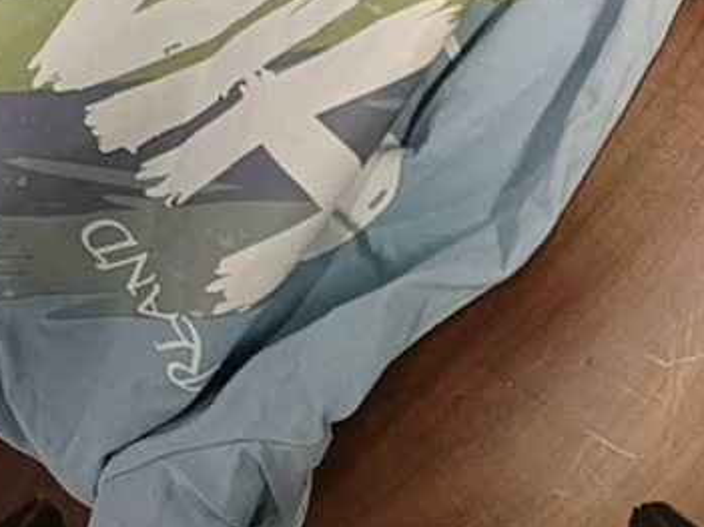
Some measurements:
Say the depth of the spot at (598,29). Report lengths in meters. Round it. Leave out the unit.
0.19

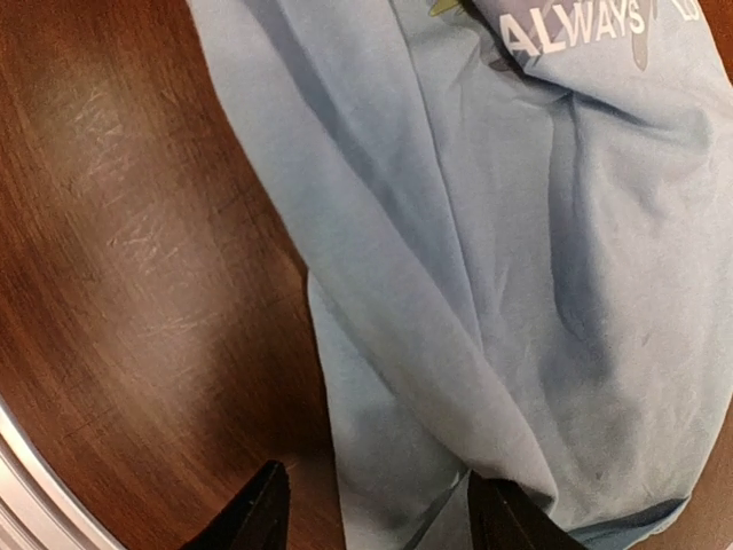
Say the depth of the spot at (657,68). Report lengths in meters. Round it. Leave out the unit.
0.08

